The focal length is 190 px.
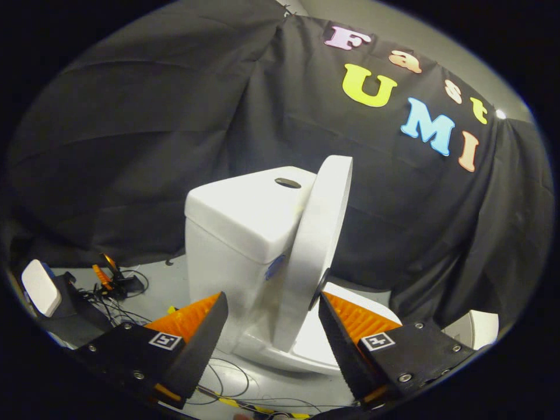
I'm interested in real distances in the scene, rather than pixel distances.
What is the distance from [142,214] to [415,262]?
1586 mm

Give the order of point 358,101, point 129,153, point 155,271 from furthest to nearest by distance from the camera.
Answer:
point 358,101 → point 155,271 → point 129,153

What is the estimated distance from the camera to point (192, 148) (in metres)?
0.78

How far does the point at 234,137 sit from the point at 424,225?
1266 mm

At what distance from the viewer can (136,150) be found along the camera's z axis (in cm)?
56.1

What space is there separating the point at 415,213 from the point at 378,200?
0.919 ft

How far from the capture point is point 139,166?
60.2 centimetres

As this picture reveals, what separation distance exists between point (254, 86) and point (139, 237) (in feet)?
3.44

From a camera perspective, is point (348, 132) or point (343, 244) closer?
point (348, 132)

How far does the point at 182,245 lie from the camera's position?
3.028 ft

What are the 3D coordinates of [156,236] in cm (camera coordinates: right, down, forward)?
(-59.2, 14.0, 77.2)

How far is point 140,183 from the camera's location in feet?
2.07

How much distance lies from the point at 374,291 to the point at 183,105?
1546 millimetres

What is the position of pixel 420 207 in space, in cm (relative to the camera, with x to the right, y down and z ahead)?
(83.0, -2.4, 91.2)

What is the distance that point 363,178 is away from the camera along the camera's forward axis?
926 millimetres

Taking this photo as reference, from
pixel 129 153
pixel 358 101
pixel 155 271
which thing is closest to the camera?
pixel 129 153

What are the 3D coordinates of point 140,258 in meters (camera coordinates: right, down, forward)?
(-0.653, 0.251, 0.696)

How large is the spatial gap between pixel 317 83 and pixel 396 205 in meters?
0.89

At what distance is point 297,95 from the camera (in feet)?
2.77

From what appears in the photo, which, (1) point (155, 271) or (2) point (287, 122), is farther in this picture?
(2) point (287, 122)

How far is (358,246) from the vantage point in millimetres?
1020

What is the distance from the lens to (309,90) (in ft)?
2.72

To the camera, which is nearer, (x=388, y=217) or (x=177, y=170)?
(x=177, y=170)
